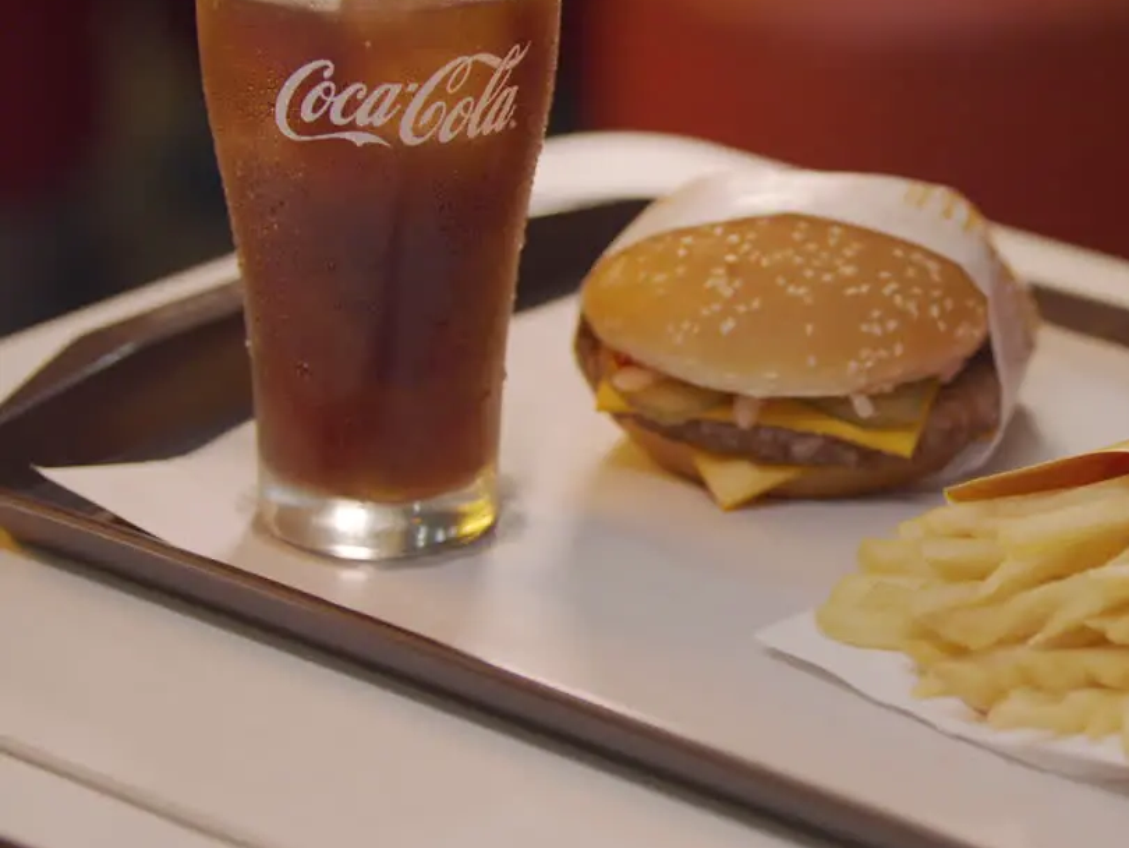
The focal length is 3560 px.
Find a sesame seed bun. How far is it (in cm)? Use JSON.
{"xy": [785, 308], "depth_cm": 91.6}
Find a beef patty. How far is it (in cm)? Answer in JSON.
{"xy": [809, 449], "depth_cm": 91.2}
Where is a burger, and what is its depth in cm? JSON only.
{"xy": [792, 354], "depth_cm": 90.9}
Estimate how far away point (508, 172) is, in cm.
85.0
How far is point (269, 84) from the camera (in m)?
0.814
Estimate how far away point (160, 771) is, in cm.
76.9
